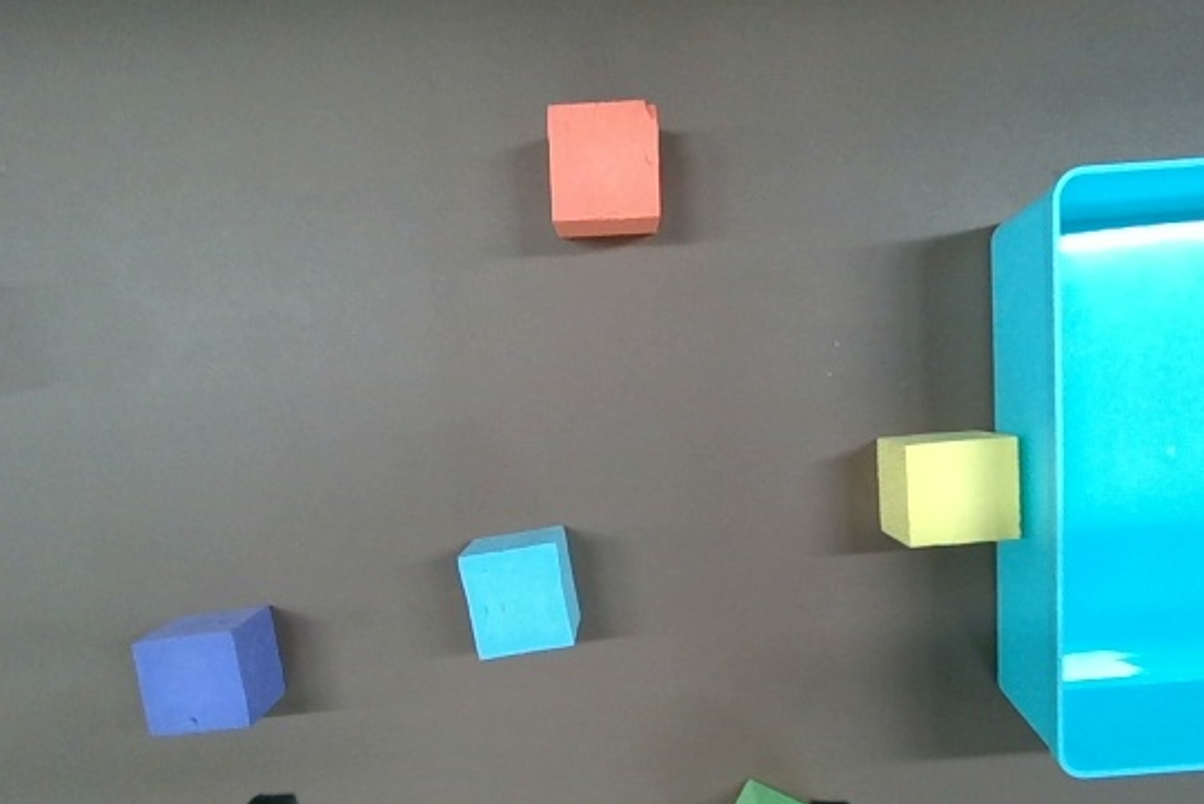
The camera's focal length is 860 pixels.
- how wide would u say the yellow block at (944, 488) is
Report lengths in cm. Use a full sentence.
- Width-wise, the yellow block at (944, 488) comes in at 8.3 cm.
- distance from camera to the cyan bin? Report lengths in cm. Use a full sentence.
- The camera depth at the cyan bin is 47.9 cm.
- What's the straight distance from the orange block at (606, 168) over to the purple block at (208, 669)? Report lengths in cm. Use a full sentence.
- Measured point to point, the orange block at (606, 168) and the purple block at (208, 669) are 36.8 cm apart.
